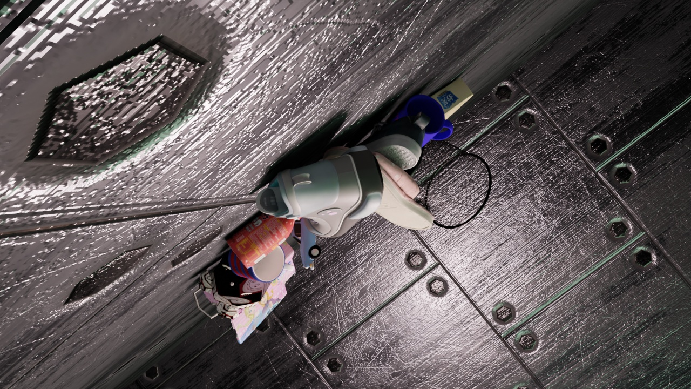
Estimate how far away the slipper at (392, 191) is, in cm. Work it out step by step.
Opposite edges: (325, 153), (430, 227)
Real span across the view ≈ 21.6 cm
Span in the image = √((430 - 325)² + (227 - 153)²) = 128 px
Focal length ≈ 500 px
Distance from the camera = focal length · real span / span in the image = 500 · 21.6 / 128 = 84.4 cm
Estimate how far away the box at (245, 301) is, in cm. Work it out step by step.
Opposite edges: (284, 242), (217, 315)
Real span across the view ≈ 22.2 cm
Span in the image = √((284 - 217)² + (315 - 242)²) = 99 px
Distance from the camera = focal length · real span / span in the image = 500 · 22.2 / 99 = 112.1 cm
